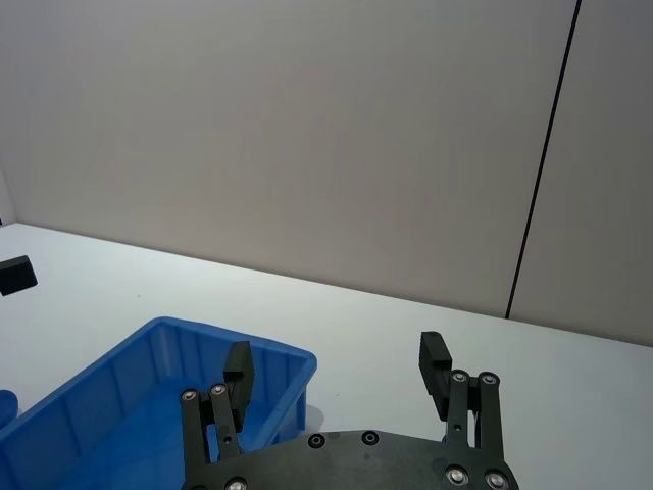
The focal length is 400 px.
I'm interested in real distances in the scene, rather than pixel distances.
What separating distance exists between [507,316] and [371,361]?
0.222m

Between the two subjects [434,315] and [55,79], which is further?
[55,79]

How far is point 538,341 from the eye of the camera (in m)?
0.497

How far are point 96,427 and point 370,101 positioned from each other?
460 millimetres

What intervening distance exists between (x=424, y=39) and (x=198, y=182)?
0.396 meters

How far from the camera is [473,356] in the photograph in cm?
46.8

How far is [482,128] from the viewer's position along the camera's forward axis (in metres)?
0.480

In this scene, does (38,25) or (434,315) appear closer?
(434,315)

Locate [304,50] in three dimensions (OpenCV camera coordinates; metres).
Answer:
(-0.026, -0.256, 0.524)

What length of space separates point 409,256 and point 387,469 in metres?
0.488

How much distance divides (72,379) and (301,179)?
376 millimetres

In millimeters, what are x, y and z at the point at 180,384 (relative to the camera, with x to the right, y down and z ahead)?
(-149, 143, 412)

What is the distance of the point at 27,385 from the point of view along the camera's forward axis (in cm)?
41.6

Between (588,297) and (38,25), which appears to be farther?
(38,25)

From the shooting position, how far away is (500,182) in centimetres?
49.3

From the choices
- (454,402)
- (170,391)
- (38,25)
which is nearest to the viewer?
(454,402)

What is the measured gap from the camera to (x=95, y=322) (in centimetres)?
52.1

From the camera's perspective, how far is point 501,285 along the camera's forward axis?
538 mm

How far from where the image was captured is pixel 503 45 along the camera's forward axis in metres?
0.443

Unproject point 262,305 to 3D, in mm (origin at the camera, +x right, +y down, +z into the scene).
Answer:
(-87, 85, 566)

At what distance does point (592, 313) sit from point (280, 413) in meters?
0.429

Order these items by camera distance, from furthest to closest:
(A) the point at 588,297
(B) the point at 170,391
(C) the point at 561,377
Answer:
(A) the point at 588,297, (C) the point at 561,377, (B) the point at 170,391

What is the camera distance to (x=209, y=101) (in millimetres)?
598
